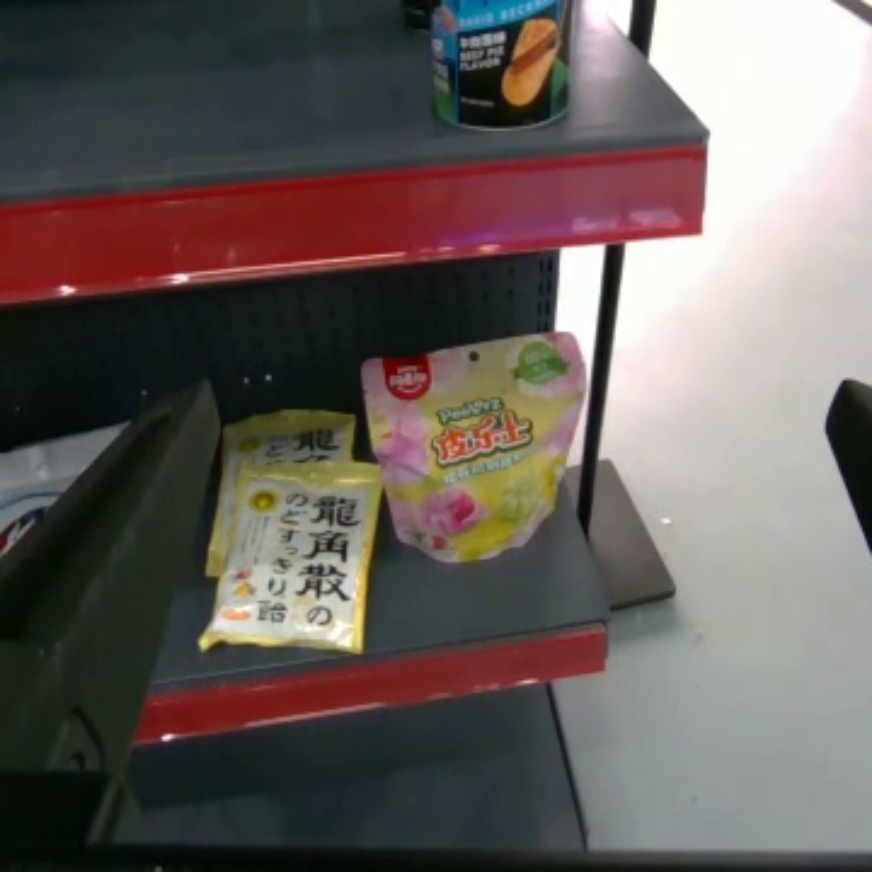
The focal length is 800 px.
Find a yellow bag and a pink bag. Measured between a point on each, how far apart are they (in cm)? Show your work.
Yellow bag: pixel (301, 558), depth ≈ 69.7 cm
Pink bag: pixel (473, 449), depth ≈ 64.5 cm
Difference across the image ≈ 17.7 cm
Depth difference = 69.7 − 64.5 = 5.2 cm
Distance = √(difference across the image² + depth difference²) = √(17.7² + 5.2²) = 18.4 cm
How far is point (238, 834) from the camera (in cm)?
95.5
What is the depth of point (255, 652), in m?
0.652
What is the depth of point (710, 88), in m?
2.463
